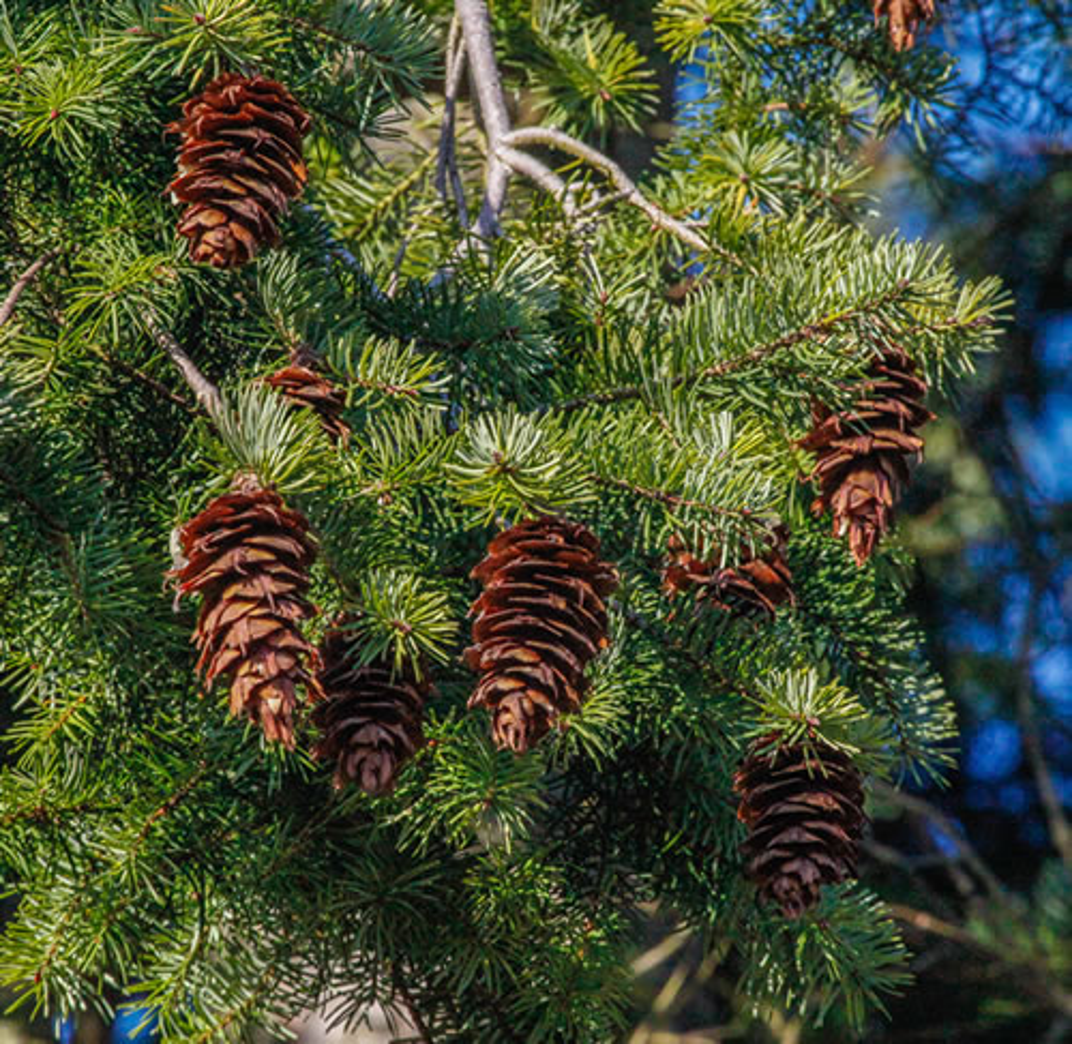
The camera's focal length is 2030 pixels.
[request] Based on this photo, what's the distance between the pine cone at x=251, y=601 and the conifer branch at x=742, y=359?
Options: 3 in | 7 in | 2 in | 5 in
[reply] 7 in
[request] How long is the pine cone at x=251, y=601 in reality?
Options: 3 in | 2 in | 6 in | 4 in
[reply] 3 in
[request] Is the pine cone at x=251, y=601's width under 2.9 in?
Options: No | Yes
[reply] Yes
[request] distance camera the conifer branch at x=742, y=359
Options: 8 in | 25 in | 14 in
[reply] 25 in
